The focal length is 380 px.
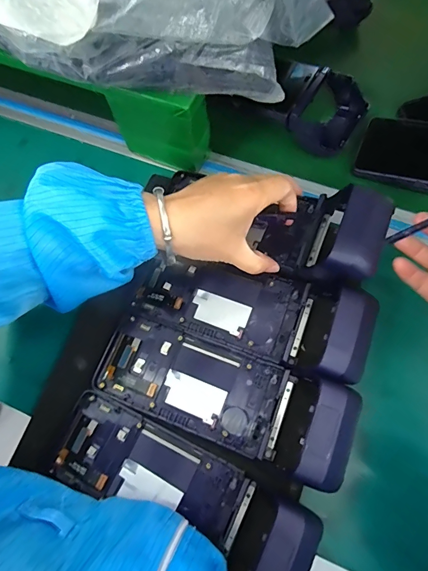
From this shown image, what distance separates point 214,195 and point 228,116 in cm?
18.6

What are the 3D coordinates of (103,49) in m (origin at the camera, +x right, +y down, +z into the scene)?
(-0.090, -0.194, 0.311)

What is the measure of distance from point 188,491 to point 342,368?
0.535 feet

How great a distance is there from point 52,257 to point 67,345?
0.134 metres

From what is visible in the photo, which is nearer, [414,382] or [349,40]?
[414,382]

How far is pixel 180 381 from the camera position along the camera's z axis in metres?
0.347

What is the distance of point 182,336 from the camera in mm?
357

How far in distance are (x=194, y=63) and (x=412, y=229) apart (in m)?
0.227

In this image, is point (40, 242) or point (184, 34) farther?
point (184, 34)

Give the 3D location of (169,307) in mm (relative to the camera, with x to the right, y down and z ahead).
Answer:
(-42, 22, 363)

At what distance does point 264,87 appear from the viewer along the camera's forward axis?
34.8 centimetres

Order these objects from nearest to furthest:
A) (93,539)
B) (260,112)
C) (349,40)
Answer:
(93,539) < (260,112) < (349,40)

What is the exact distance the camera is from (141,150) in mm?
435

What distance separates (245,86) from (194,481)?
348mm

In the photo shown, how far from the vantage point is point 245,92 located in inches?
13.72

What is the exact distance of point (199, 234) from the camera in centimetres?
29.9

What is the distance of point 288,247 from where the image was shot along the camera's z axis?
0.356m

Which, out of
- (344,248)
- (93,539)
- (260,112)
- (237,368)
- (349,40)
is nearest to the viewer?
(93,539)

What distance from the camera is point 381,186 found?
428 millimetres

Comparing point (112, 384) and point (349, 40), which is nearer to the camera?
point (112, 384)

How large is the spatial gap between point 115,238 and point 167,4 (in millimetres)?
179

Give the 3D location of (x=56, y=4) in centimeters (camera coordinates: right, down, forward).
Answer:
(-11.3, -20.3, 27.3)

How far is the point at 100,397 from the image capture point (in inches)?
13.59
